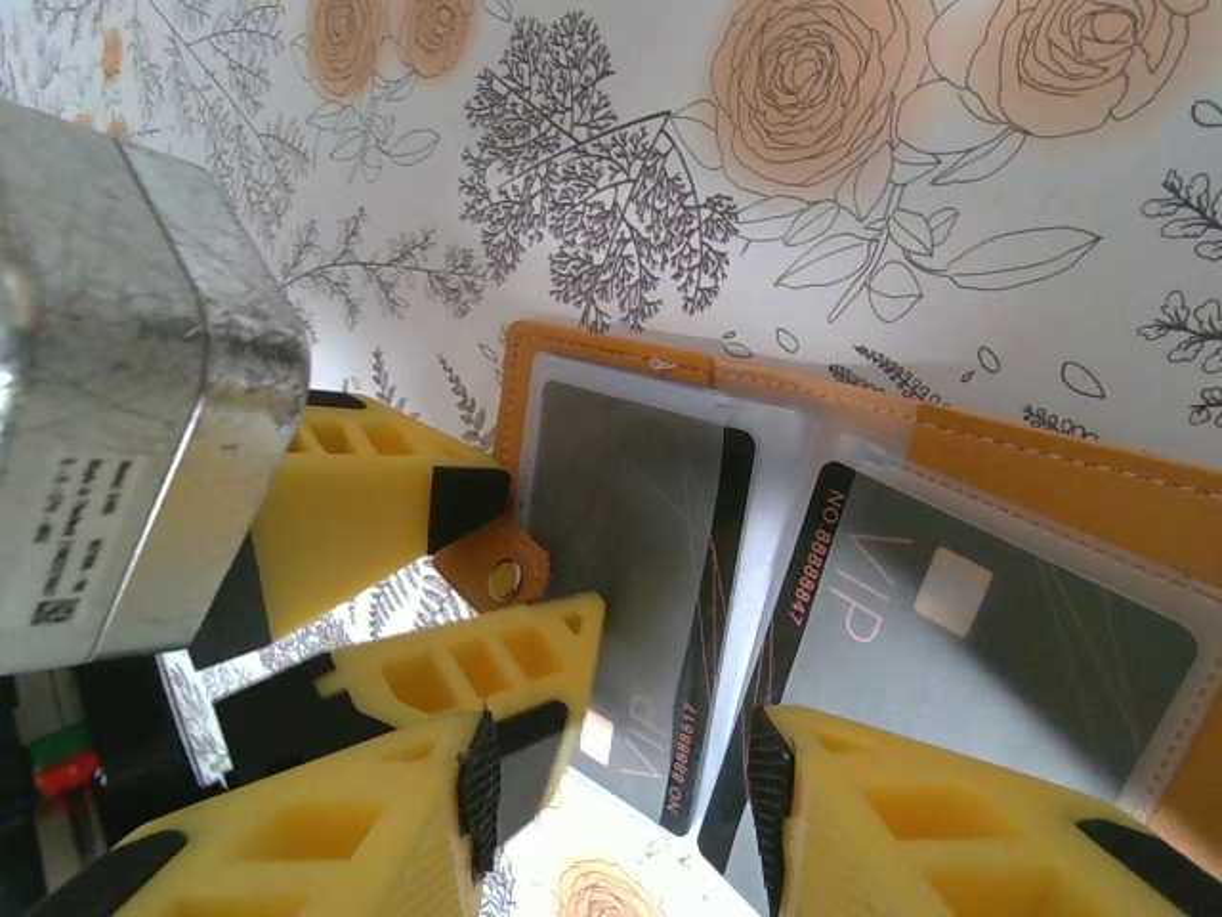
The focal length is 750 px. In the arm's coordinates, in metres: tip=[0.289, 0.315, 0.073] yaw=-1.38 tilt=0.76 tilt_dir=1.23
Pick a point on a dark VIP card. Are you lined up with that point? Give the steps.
Dark VIP card: at (659, 574)
Going straight down, the gripper lands at: (798, 641)
Offset right in the image ~ -0.031 m
Offset up in the image ~ 0.007 m
Image right, in the arm's axes = (cos(yaw), sin(yaw)) = (cos(-1.38), sin(-1.38)) = (0.190, -0.982)
Image up, in the arm's axes = (-sin(yaw), cos(yaw)) = (0.982, 0.190)
Move = offset right * image right + offset up * image up = -0.031 * (0.190, -0.982) + 0.007 * (0.982, 0.190) = (0.001, 0.032) m
Target = tip + move = (0.289, 0.315) + (0.001, 0.032) = (0.290, 0.347) m
Length of the move = sqrt(0.001**2 + 0.032**2) = 0.032 m
Lined up (within 0.02 m)? 0.032 >= 0.02, so no
